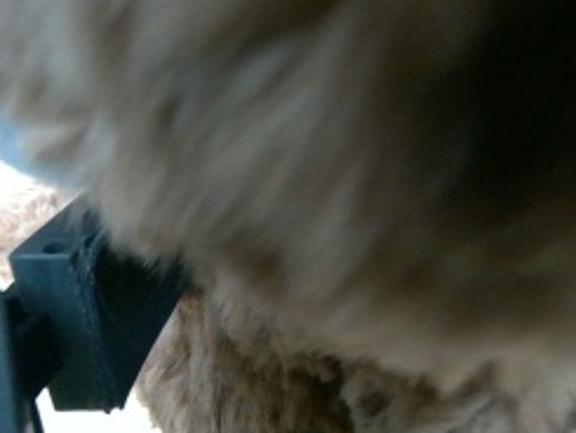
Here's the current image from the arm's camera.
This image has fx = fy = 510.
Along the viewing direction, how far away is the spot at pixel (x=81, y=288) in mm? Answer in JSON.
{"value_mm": 75}

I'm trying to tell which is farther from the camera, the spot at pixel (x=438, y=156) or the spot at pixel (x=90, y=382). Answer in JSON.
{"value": "spot at pixel (x=90, y=382)"}

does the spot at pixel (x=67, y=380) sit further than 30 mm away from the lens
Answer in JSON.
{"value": true}

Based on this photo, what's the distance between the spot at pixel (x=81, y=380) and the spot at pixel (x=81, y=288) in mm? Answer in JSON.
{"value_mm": 15}

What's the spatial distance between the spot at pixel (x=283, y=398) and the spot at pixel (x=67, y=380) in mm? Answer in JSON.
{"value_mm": 33}

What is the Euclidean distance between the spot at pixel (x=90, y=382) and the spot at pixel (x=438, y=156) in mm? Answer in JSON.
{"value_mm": 60}

